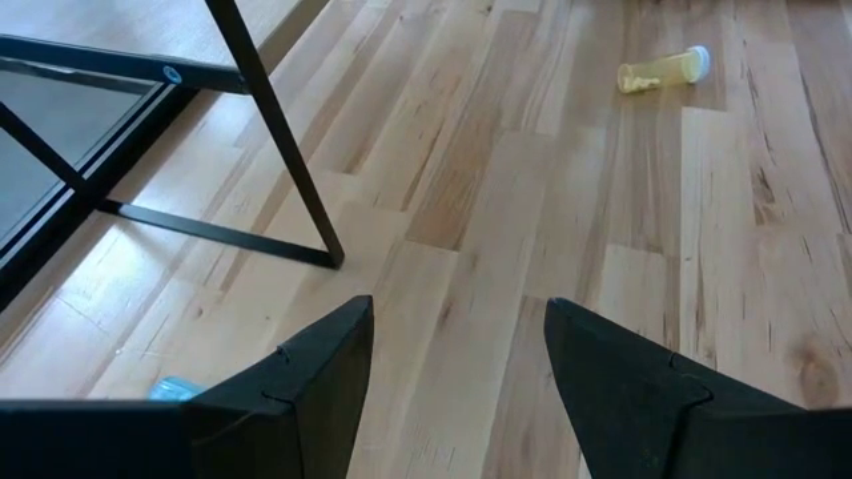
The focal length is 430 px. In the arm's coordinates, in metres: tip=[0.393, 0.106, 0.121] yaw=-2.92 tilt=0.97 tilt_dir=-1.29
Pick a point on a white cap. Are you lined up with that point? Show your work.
White cap: at (699, 68)
Going straight down, the gripper lands at: (473, 431)
Error right in the image ≈ 0.187 m
Error up in the image ≈ 0.251 m
Image right, in the arm's axes = (cos(yaw), sin(yaw)) = (cos(-2.92), sin(-2.92)) = (-0.976, -0.220)
Image up, in the arm's axes = (-sin(yaw), cos(yaw)) = (0.220, -0.976)
Move = error right · image right + error up · image up = 0.187 · (-0.976, -0.220) + 0.251 · (0.220, -0.976) = (-0.127, -0.286) m
Goal = tip + move = (0.393, 0.106) + (-0.127, -0.286) = (0.266, -0.180) m
Length of the move = √((-0.127)² + (-0.286)²) = 0.313 m
Lined up (within 0.02 m)? 0.313 ≥ 0.02, so no
